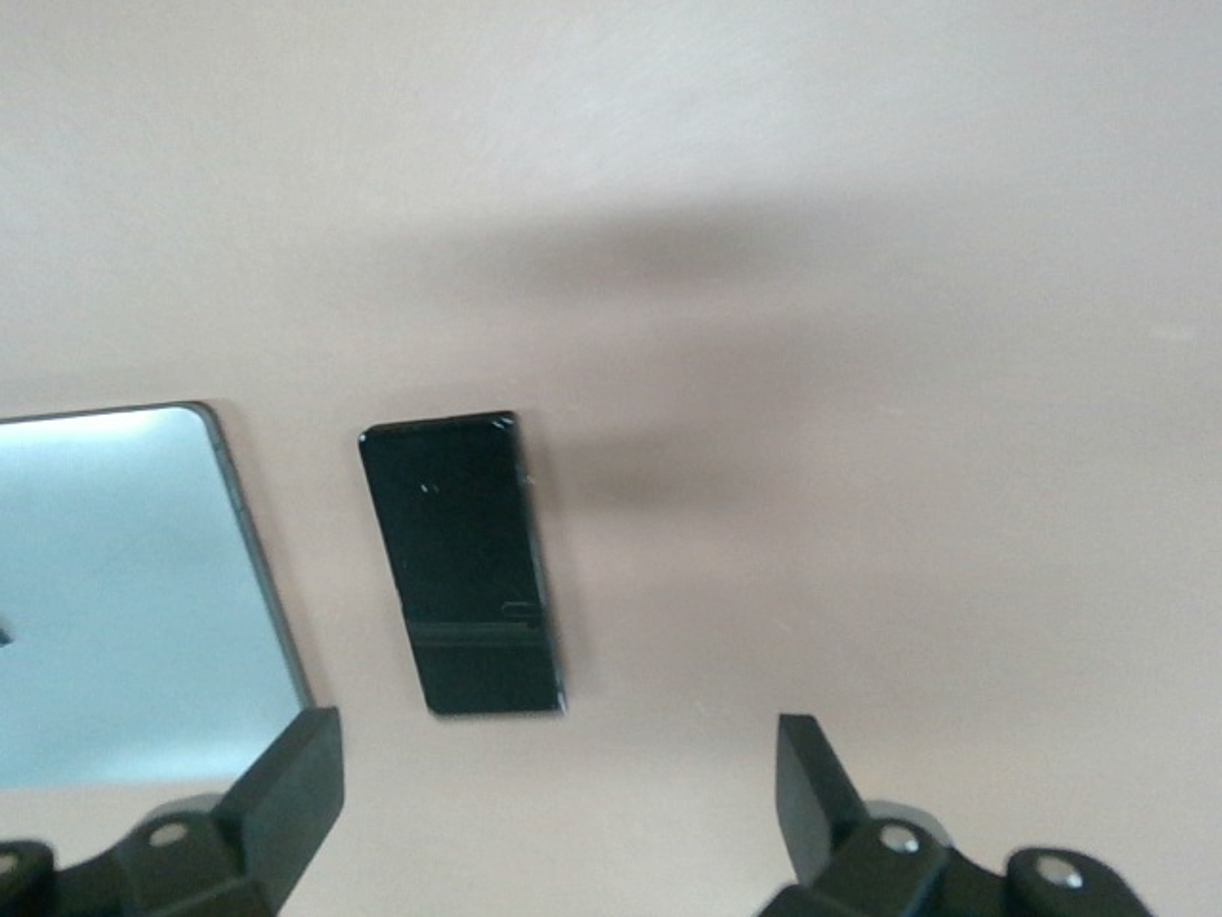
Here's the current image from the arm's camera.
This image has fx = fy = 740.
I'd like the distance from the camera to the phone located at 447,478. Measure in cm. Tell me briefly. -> Estimated at 33.2 cm.
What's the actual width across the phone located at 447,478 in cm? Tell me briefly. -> Roughly 7.2 cm.
